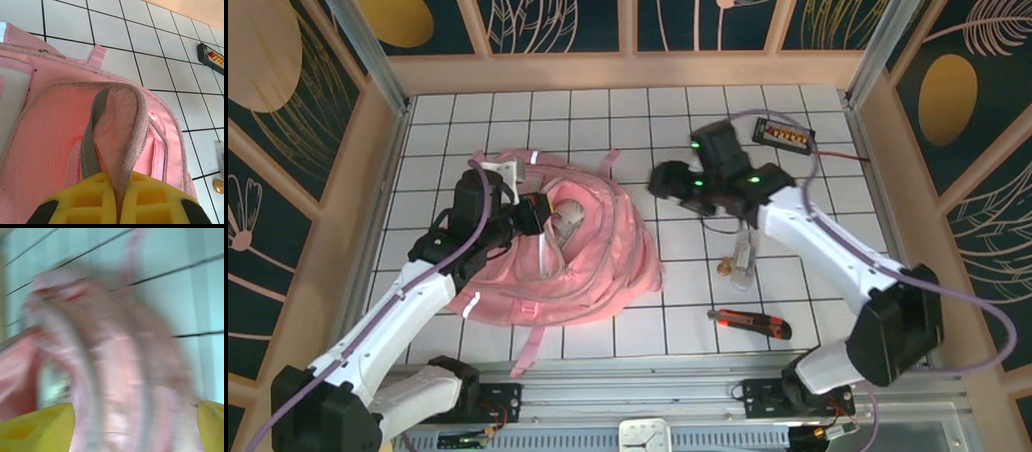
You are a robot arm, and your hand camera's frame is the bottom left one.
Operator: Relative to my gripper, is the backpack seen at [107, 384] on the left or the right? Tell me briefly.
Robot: From the hand's current position, the backpack seen at [107, 384] is to the left.
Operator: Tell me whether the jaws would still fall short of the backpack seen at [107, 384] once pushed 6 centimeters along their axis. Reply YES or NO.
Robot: YES
